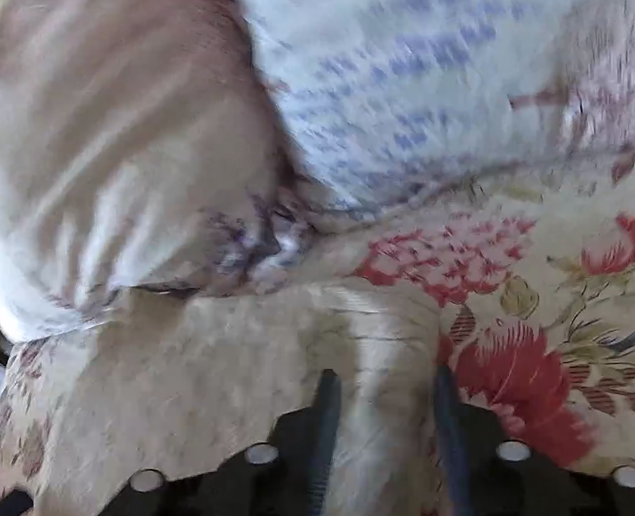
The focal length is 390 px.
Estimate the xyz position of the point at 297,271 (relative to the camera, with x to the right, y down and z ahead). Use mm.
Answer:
(-12, 8, 232)

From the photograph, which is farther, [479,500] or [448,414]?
[448,414]

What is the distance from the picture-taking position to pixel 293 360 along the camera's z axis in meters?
0.150

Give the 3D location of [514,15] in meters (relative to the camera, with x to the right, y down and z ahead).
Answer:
(0.082, -0.113, 0.134)

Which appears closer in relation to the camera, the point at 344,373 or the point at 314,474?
the point at 314,474

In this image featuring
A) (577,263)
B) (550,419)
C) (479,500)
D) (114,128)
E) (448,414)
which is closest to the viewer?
(479,500)

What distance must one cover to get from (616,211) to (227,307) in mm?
215

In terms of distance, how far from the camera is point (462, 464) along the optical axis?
71 millimetres

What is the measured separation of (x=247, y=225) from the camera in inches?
9.76

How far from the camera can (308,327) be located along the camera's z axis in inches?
6.23

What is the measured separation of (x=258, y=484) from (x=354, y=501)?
0.148 feet

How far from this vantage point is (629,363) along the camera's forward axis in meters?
0.114

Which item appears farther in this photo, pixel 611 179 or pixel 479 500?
pixel 611 179

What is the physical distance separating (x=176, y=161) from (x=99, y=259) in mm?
103

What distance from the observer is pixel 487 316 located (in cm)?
16.2

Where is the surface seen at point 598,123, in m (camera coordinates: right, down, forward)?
(0.147, -0.077, 0.160)

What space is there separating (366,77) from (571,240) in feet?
0.437

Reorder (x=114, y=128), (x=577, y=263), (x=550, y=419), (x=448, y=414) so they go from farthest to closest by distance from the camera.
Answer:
(x=114, y=128) → (x=577, y=263) → (x=550, y=419) → (x=448, y=414)

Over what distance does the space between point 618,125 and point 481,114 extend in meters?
0.080

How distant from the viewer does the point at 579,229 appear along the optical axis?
0.165m

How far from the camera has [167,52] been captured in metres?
0.201

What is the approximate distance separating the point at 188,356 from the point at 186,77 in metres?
0.161

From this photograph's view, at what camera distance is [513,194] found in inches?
8.00
